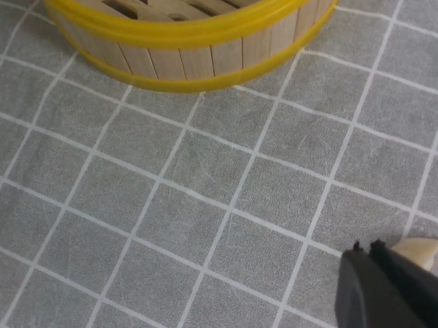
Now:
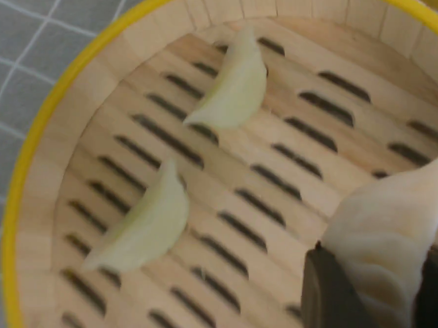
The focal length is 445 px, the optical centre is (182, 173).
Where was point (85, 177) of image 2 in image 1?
out of view
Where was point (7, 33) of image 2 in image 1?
out of view
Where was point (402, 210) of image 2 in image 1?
out of view
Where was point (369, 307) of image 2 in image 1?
on the gripper
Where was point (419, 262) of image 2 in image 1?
on the gripper
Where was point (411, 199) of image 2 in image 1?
out of view
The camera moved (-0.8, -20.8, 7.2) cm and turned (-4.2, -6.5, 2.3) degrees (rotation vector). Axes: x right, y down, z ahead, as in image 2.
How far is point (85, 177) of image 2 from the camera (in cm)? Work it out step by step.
In image 1: out of view, so can't triangulate
Estimated depth ≈ 26.3 cm
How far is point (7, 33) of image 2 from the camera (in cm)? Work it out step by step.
In image 1: out of view, so can't triangulate
Estimated depth ≈ 30.9 cm
